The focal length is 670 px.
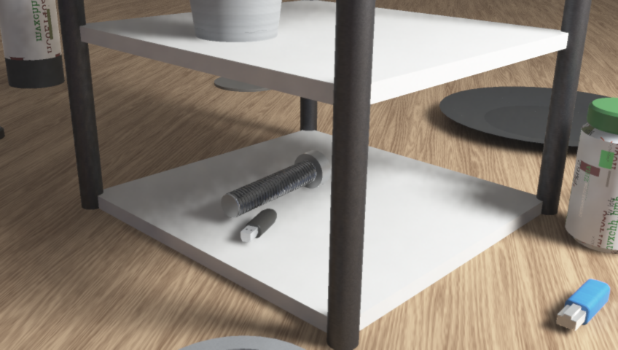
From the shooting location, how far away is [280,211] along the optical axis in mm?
533

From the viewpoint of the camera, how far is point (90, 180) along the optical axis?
1.800 feet

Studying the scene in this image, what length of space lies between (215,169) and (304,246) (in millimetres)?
173

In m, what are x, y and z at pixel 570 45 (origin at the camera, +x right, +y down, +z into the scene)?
(0.199, -0.098, 0.510)

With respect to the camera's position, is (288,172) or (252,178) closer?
(288,172)

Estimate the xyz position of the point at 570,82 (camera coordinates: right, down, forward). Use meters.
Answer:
(0.203, -0.072, 0.520)

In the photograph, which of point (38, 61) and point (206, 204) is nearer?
point (206, 204)

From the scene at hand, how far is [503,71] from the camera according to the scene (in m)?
1.088

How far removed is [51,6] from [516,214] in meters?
0.705

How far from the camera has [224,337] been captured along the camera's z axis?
0.350 metres

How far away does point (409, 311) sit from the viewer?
420 mm

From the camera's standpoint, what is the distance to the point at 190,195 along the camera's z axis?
55.9cm

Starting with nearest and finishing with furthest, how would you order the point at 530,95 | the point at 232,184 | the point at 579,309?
the point at 579,309 < the point at 232,184 < the point at 530,95

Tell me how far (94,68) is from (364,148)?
828 mm

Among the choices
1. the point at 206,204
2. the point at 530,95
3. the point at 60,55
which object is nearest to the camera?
the point at 206,204

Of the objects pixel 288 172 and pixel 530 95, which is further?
pixel 530 95

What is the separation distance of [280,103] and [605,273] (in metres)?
0.507

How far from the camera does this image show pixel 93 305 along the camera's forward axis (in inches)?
16.57

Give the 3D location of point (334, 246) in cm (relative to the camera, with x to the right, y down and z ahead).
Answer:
(1.4, 3.8, 36.0)

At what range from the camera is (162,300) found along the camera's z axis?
0.428 m

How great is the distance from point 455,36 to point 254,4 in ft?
0.488

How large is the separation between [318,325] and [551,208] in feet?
0.850

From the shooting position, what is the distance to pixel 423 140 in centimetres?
74.5
